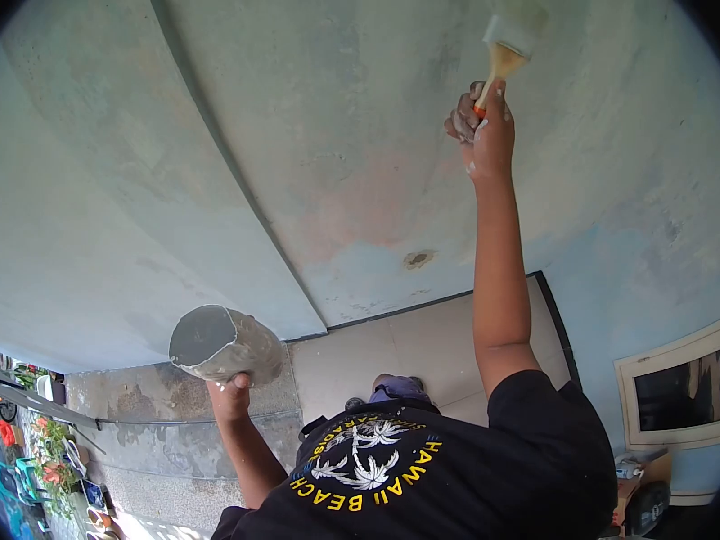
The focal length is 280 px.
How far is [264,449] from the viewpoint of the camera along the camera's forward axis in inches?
13.69

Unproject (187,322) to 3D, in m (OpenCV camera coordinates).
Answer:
(-0.190, 0.058, 0.259)

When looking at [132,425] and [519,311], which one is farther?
[132,425]

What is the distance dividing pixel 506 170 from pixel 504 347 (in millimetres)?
231

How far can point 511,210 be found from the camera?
30.1 centimetres

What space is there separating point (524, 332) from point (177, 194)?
0.595m

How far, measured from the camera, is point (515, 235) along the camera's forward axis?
0.314 m

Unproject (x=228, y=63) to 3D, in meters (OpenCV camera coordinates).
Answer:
(-0.168, -0.270, 0.255)

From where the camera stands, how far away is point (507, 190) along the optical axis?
29.1 centimetres

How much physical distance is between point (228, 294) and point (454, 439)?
76.8cm

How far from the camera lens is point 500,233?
1.028 ft

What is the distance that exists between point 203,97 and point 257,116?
0.090 metres

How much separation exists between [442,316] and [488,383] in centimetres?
136.8

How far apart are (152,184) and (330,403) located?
1.340m

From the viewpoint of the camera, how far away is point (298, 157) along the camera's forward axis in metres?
0.448

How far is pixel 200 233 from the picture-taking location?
512mm

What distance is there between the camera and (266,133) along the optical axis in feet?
1.252

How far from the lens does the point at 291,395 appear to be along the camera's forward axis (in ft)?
4.536

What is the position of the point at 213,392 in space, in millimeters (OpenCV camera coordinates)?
(-187, 157, 294)
